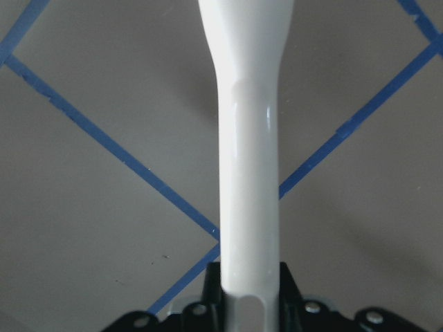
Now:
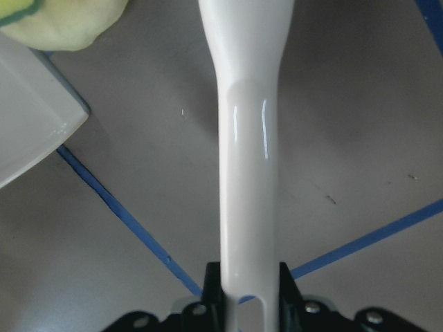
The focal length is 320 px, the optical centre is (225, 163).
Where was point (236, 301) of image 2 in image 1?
moved
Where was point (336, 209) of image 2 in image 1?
[128, 288]
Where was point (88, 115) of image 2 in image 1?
out of view
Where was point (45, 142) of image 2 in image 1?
out of view
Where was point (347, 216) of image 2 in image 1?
[139, 291]
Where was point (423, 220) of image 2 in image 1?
[193, 281]
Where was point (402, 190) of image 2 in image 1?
[167, 264]
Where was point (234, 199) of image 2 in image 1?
moved
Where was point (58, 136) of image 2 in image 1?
out of view
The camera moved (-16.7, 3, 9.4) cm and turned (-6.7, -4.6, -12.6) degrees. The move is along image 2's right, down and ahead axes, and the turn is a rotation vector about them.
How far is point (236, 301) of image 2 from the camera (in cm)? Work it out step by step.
Match in image 1: it moved, so can't triangulate
Depth: about 12.9 cm
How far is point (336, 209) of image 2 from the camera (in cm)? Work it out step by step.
Match in image 1: (128, 288)
Lens distortion: small
With the camera's turn undone = (128, 288) rotated by (6.7, 4.6, 12.6) degrees = (139, 225)
Parallax in x = 139 - 336 = -197 px
Pixels from centre = 139 - 225 = -86 px
Depth = (focal length * move right - pixels from centre * move ahead) / parallax = (320 * (-16.7) - (-86) * 9.4) / (-197) = (-5344 - (-808.4)) / (-197) = -4535.6 / (-197) = 23.0 cm
